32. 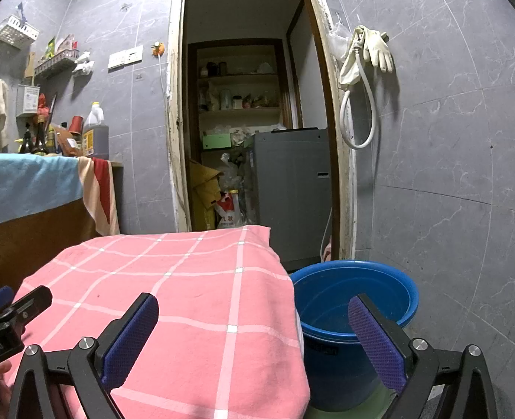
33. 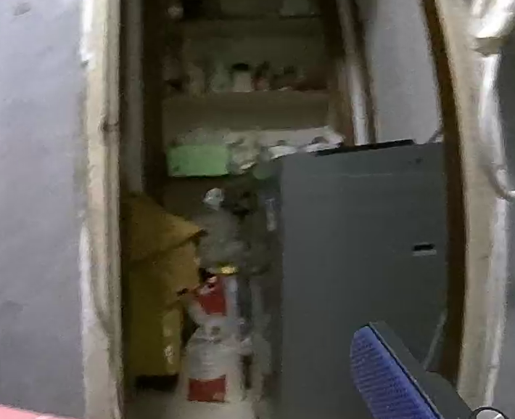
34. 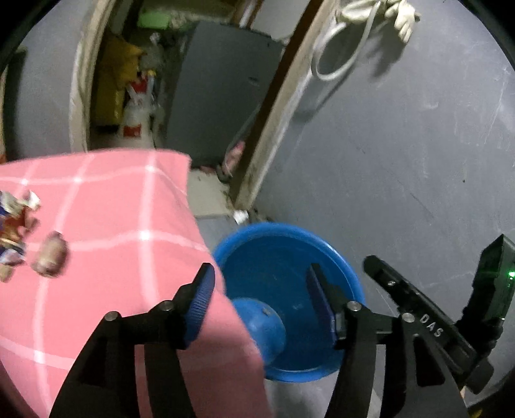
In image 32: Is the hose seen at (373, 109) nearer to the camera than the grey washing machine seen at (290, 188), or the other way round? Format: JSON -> {"answer": "hose"}
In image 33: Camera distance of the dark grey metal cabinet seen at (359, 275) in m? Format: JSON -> {"answer_m": 1.117}
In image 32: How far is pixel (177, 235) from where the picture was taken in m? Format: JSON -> {"answer_m": 0.556}
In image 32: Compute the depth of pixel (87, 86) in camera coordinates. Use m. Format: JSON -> {"answer_m": 0.725}
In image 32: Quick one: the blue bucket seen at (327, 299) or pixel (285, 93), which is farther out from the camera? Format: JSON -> {"answer": "pixel (285, 93)"}
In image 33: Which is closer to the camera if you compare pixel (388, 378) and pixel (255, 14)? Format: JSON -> {"answer": "pixel (388, 378)"}
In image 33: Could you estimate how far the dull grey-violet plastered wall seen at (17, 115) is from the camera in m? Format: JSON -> {"answer_m": 0.699}
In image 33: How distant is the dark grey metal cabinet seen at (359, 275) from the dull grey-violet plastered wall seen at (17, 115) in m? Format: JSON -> {"answer_m": 0.872}
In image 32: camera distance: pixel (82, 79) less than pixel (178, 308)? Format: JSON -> {"answer": false}
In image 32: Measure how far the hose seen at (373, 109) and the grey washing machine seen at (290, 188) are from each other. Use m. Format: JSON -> {"answer_m": 0.657}
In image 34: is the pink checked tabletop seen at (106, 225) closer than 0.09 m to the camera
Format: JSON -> {"answer": false}
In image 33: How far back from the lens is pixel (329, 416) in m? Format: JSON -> {"answer_m": 1.101}
